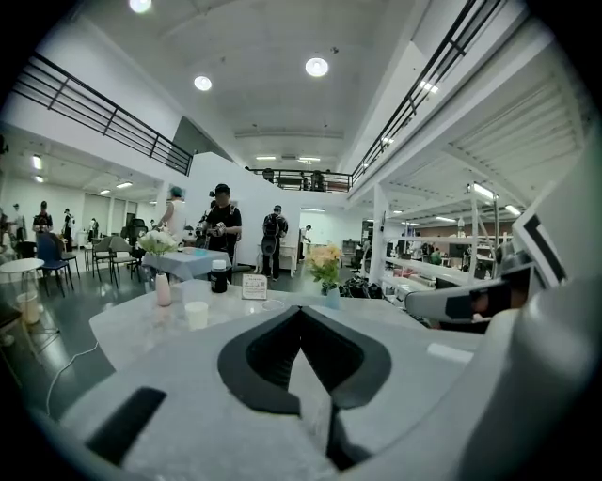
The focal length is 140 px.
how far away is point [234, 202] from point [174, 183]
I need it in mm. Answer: 2121mm.
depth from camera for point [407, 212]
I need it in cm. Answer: 205.6cm.
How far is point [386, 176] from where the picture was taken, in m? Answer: 2.606m.
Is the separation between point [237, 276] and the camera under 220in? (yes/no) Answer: Yes.
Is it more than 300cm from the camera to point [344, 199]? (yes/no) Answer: Yes.
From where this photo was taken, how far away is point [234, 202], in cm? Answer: 373.1cm.
